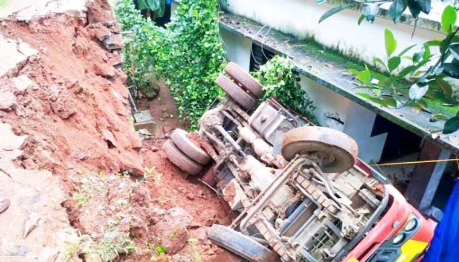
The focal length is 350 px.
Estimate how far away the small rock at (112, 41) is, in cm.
506.2
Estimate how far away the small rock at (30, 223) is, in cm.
175.7
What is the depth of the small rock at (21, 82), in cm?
298.8
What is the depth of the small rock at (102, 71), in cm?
454.7
